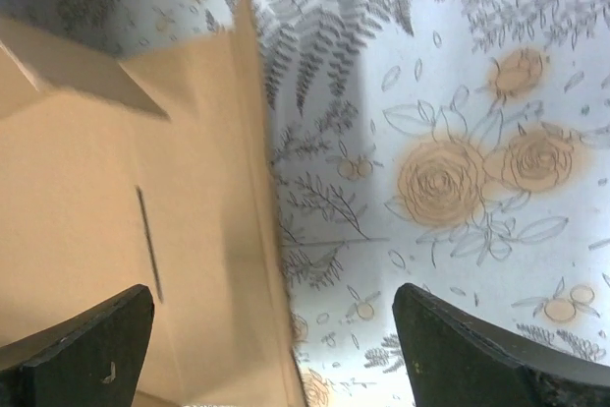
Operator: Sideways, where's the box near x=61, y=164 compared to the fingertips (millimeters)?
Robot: 126 millimetres left to line up with the box near x=61, y=164.
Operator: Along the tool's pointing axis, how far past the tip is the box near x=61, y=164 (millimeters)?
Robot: It's 113 millimetres.
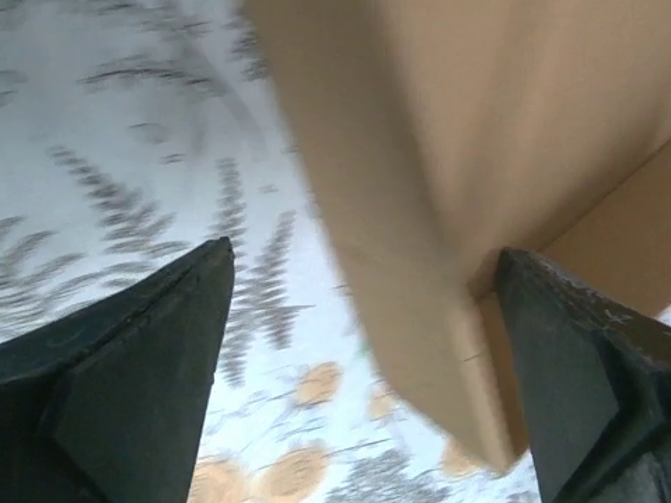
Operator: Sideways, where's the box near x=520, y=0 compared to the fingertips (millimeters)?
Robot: 53 millimetres right to line up with the box near x=520, y=0.
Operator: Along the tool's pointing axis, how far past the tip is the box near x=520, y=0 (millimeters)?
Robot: It's 107 millimetres.
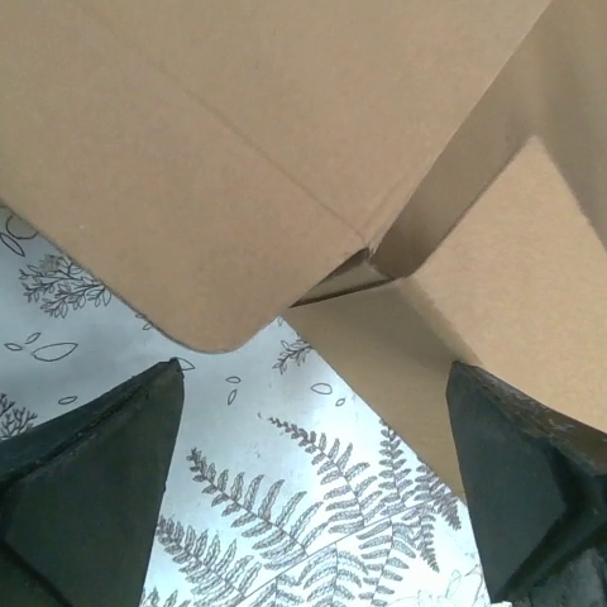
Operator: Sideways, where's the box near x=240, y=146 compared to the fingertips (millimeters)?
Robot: 15 millimetres left to line up with the box near x=240, y=146.
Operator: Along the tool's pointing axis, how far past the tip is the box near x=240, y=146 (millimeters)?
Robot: It's 18 millimetres.
